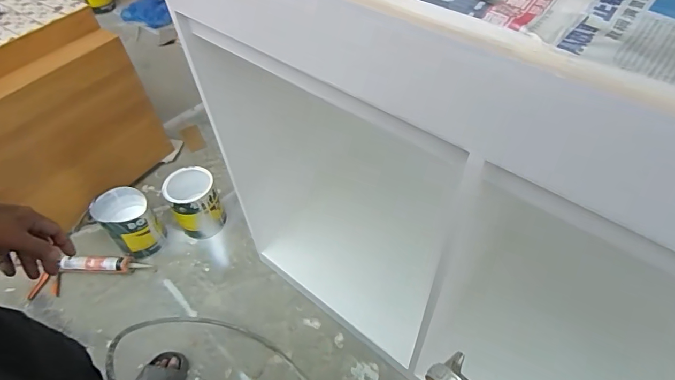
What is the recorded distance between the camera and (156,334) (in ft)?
3.961

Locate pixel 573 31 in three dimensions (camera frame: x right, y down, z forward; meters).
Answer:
(0.219, -0.148, 0.378)

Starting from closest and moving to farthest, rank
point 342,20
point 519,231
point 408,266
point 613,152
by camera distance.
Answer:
point 613,152, point 342,20, point 519,231, point 408,266

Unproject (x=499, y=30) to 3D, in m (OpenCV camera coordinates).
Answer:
(0.153, -0.150, 0.381)

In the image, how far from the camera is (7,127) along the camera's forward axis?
47.04 inches

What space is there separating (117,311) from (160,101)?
1320 mm

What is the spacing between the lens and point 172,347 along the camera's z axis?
3.876 feet

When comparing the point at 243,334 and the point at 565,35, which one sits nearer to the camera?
the point at 565,35

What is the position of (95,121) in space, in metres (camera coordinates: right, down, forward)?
(-0.813, -0.229, 1.363)

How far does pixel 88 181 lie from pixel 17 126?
0.250 meters

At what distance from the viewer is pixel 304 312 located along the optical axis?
1240 millimetres

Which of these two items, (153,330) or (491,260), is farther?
(153,330)

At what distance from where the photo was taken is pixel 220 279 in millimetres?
1331

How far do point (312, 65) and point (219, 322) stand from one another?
89.1cm

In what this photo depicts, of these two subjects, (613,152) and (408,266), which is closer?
(613,152)

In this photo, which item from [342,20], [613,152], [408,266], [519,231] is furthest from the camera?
[408,266]

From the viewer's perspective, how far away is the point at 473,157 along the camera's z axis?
463 mm

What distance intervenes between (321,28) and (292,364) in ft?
3.216

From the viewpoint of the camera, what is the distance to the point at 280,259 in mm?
1280

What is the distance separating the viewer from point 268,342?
47.49 inches

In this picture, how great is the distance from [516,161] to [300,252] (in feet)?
2.994

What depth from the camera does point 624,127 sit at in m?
0.347

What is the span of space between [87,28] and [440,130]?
127.6cm
